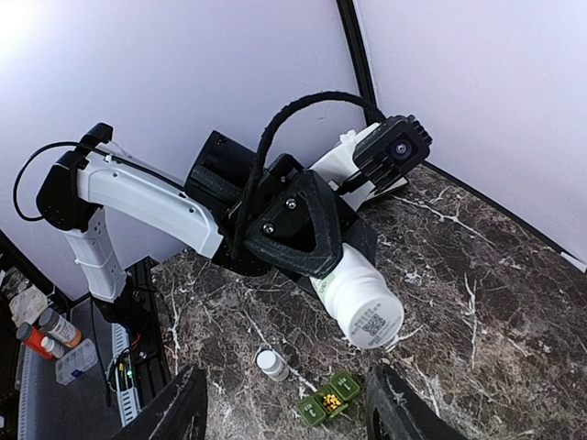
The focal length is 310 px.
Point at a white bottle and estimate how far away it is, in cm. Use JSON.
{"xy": [355, 295], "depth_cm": 12.0}
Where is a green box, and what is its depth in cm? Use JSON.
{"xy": [347, 389], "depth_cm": 38.2}
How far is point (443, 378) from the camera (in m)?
0.365
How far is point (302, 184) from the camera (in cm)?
19.8
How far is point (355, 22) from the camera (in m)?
0.661
